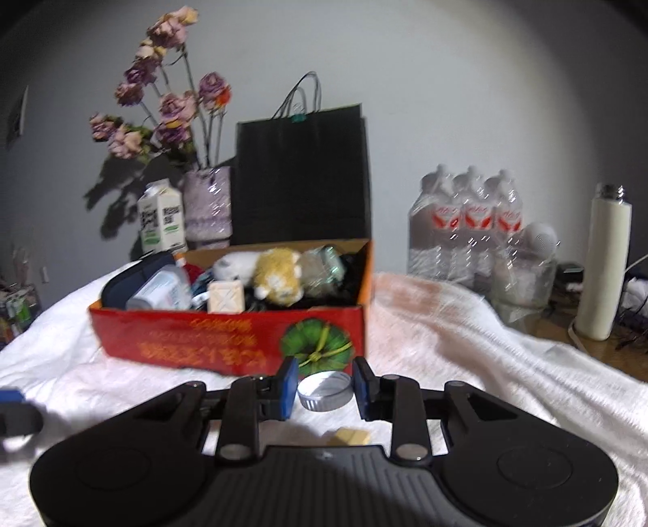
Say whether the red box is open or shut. Open, with items inside
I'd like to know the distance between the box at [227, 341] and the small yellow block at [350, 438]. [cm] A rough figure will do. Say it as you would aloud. Thirteen centimetres
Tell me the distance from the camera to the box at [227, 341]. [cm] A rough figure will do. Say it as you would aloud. Twenty-four centimetres
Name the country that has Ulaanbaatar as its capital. Ulaanbaatar is the capital of Mongolia.
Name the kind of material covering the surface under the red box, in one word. Cloth
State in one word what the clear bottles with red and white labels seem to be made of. Plastic
